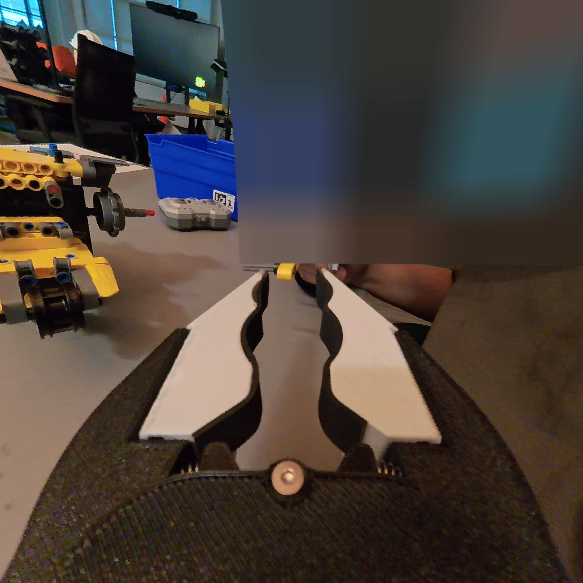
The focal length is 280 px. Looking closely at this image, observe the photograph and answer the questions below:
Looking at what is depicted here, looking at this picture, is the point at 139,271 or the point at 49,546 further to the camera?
the point at 139,271

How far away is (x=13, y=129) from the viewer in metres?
3.375

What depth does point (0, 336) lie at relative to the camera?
20.6 cm

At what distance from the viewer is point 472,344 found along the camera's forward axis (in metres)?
0.225

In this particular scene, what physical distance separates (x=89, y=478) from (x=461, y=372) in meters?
0.239

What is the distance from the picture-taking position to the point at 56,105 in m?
1.731

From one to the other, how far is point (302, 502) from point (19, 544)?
150 millimetres

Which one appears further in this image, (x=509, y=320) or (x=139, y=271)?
(x=139, y=271)

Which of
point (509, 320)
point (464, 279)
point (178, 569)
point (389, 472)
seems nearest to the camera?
point (178, 569)

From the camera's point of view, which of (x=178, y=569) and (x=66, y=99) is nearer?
(x=178, y=569)

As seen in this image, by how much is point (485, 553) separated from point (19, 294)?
21.0 centimetres

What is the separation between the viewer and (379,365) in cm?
8.0

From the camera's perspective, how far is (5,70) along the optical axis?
1.137ft

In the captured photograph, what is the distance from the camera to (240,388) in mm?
73

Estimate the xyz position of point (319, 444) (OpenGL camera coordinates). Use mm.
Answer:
(20, -107, -188)

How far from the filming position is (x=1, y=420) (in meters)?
0.159

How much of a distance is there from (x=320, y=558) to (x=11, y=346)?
263 mm

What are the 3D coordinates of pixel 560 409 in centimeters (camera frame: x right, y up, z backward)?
(15.3, -6.7, -15.3)

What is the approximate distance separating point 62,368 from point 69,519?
0.191m

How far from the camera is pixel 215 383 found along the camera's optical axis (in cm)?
7.4

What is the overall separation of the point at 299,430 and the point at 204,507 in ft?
0.530

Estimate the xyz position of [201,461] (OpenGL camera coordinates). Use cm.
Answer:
(-2.1, -4.0, -6.3)

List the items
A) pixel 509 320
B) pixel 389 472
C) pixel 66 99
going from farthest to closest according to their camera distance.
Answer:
pixel 66 99 → pixel 509 320 → pixel 389 472
